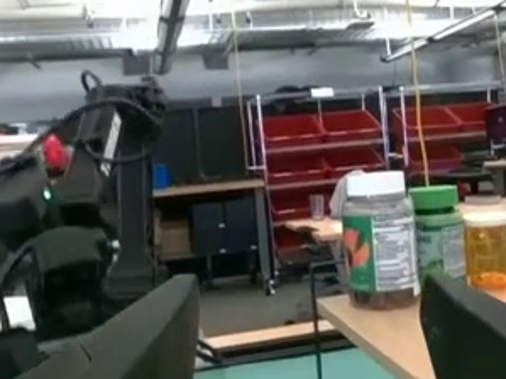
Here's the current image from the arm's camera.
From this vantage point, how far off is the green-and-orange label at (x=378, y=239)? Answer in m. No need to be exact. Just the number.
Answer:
0.46
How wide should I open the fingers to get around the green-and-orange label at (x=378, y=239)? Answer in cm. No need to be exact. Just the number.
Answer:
6
